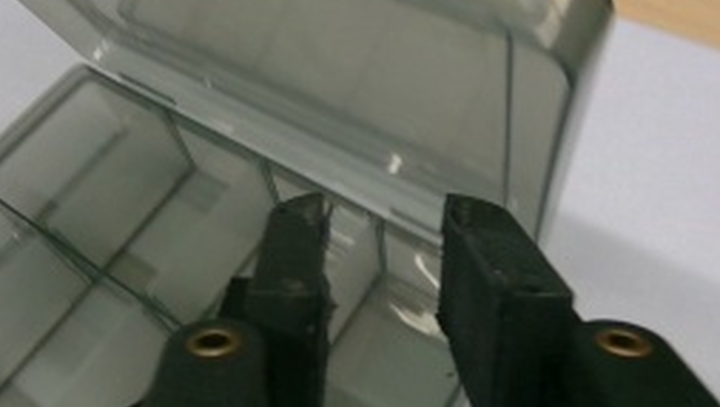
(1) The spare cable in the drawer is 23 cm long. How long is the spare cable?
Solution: The spare cable is 23 cm long.
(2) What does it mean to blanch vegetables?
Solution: Boil briefly, then chill in ice water
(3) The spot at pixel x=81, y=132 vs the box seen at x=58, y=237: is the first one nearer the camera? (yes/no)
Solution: No
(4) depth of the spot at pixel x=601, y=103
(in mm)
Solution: 272
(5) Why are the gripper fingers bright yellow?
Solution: They aren't yellow, the gripper fingers are black.
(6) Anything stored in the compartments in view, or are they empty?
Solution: They look empty
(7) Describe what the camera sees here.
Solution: Two black gripper fingers with brass-colored inserts are over a clear plastic divided box on a white surface.
